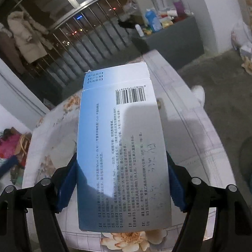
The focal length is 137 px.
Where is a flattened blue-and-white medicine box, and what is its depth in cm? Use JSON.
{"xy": [121, 149], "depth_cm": 10.6}
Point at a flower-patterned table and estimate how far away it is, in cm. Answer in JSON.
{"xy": [199, 129], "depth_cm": 21.9}
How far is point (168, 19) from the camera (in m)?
0.838
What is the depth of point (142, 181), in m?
0.093
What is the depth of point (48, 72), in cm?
228.8
